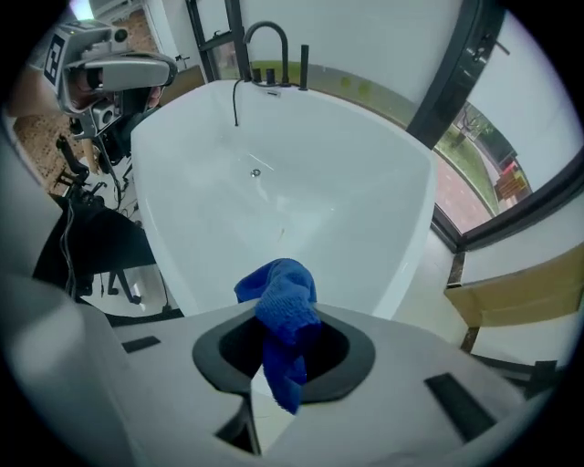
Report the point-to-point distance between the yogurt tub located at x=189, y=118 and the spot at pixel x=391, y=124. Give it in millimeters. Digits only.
No yogurt tub in view.
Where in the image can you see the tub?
x=310, y=211
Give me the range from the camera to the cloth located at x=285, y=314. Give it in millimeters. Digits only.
76
